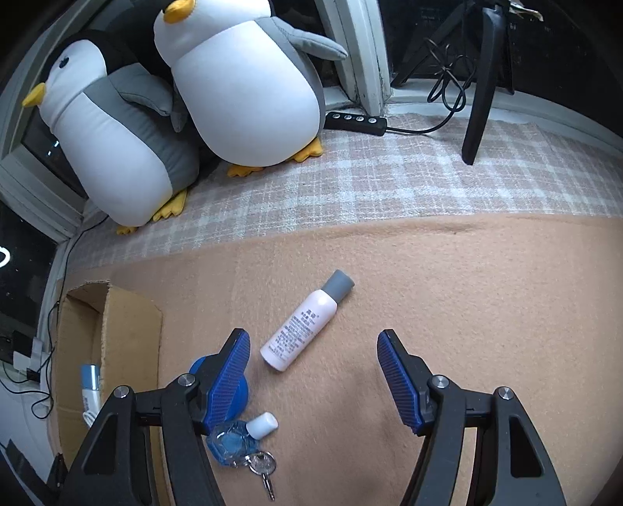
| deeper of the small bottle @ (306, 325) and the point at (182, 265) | The point at (182, 265) |
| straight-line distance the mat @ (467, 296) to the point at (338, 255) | 9 cm |
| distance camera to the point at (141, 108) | 16 cm |
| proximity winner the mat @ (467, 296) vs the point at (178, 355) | The mat @ (467, 296) |
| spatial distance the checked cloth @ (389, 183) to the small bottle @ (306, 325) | 13 cm |
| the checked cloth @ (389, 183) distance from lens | 18 cm |
